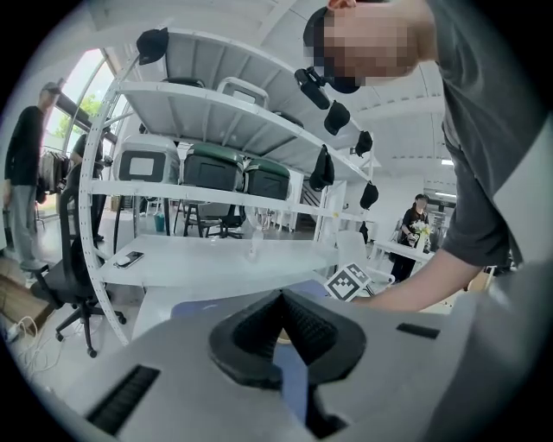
camera range to the white desk at column 217, row 263: 65.6 centimeters
point column 385, row 214 observed depth: 365.2 centimeters
sensor-to-point column 302, row 247 distance: 130.1 centimeters
point column 315, row 283 camera distance: 61.0 centimeters
point column 378, row 167 / the white desk at column 217, row 263 distance: 466.6 centimeters
measured depth of point column 285, row 344: 25.7 centimeters
